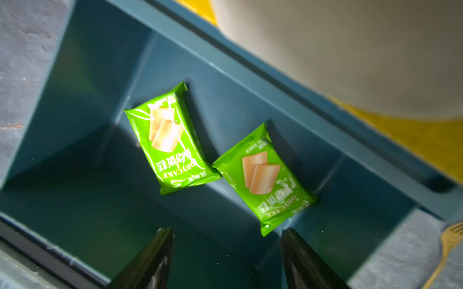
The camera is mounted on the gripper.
(1) how far till the fingertips are even with the green packet at [160, 119]
Solution: 99 millimeters
(2) how to center the jaws on the green packet at [160, 119]? left or right, up or down, how much
Solution: left by 72 millimeters and up by 33 millimeters
